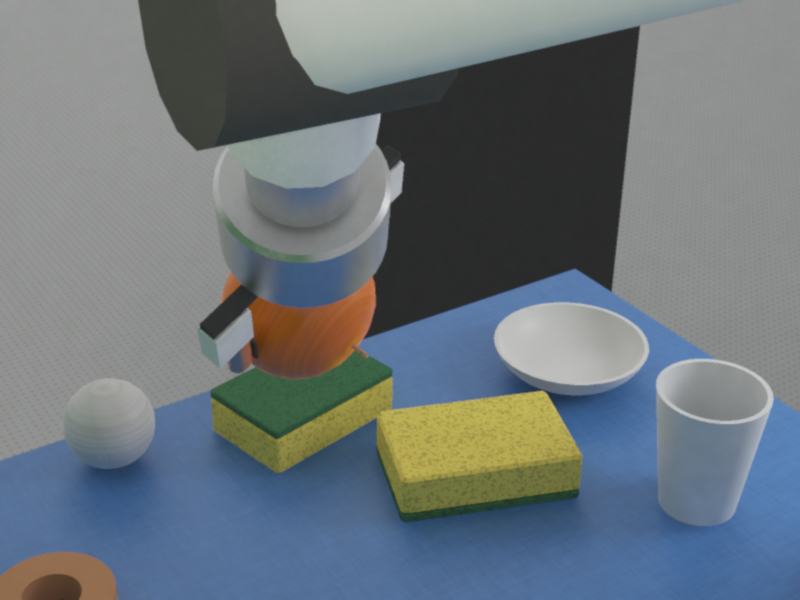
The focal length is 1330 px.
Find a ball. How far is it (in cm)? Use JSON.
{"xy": [109, 423], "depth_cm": 81.0}
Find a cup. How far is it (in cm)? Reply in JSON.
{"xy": [703, 446], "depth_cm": 76.4}
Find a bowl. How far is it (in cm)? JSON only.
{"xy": [571, 347], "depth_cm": 96.6}
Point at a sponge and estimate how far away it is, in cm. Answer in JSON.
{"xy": [477, 456], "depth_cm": 80.5}
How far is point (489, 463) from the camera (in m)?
0.799
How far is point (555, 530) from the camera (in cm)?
79.7
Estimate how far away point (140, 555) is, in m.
0.774
